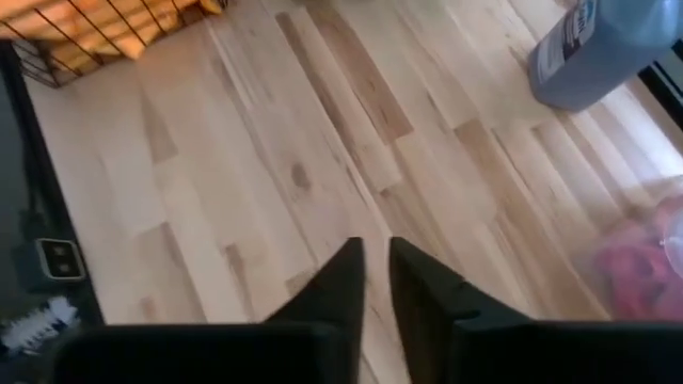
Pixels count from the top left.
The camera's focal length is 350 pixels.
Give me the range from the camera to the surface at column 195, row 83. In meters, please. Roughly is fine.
Maybe 0.44 m.
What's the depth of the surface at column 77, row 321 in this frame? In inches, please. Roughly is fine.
The surface at column 77, row 321 sits about 14 in away.
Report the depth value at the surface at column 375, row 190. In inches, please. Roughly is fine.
About 16 in.
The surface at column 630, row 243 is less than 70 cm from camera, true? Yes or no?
Yes
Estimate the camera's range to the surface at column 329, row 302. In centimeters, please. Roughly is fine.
It's about 7 cm away.
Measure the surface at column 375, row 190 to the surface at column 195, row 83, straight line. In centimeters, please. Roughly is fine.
27 cm
